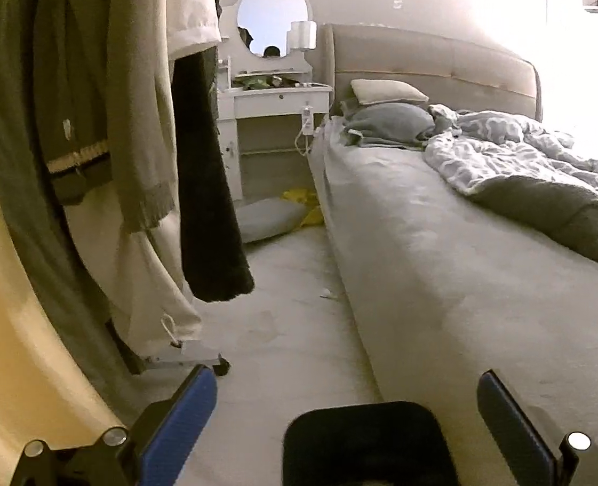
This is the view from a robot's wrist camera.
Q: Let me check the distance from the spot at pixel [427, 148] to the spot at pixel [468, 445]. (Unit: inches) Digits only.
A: 39
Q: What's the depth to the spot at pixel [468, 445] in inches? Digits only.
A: 12
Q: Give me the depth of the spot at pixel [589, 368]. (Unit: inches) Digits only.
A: 9
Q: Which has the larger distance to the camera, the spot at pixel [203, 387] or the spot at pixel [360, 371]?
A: spot at pixel [360, 371]
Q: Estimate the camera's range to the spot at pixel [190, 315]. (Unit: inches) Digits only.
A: 22
